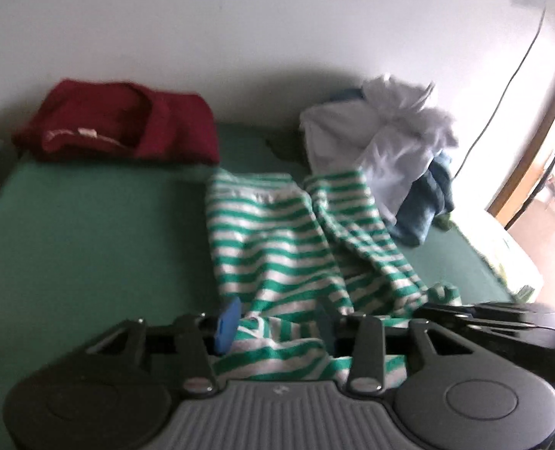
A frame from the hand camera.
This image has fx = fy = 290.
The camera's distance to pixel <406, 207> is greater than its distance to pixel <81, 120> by 10.2 cm.
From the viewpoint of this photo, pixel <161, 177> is 33.7 cm away.
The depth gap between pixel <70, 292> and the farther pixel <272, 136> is 35.3 cm.
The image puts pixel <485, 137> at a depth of 107.7 cm.
